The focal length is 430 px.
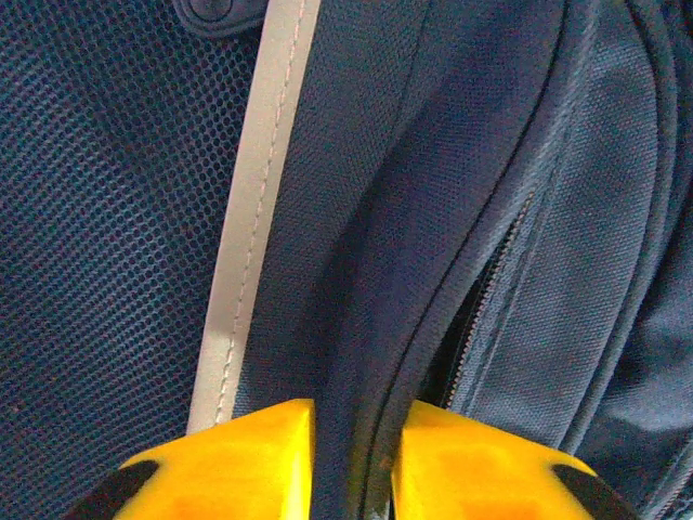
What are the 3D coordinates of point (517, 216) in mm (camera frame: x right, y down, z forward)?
(34, -9, 85)

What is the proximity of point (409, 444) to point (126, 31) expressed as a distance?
11.0 cm

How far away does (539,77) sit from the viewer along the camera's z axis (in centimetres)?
7.8

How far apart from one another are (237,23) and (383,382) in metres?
0.084

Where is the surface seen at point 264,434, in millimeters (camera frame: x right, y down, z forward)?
(-14, 30, 72)

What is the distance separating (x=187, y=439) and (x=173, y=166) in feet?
0.212

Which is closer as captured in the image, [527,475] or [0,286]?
[527,475]

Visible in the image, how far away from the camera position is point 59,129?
0.105 m

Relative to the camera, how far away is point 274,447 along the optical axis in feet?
0.223

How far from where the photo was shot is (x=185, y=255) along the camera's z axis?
107mm

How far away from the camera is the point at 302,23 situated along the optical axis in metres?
0.094

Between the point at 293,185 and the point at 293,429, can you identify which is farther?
the point at 293,185

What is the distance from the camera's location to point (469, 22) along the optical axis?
9.2cm

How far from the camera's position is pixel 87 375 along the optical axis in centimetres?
11.3

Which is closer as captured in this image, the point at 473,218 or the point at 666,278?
the point at 473,218

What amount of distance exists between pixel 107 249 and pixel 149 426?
0.049 metres

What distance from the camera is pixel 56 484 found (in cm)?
12.1

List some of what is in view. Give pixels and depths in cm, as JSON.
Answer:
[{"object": "open zipper", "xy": [488, 282], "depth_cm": 8.9}]
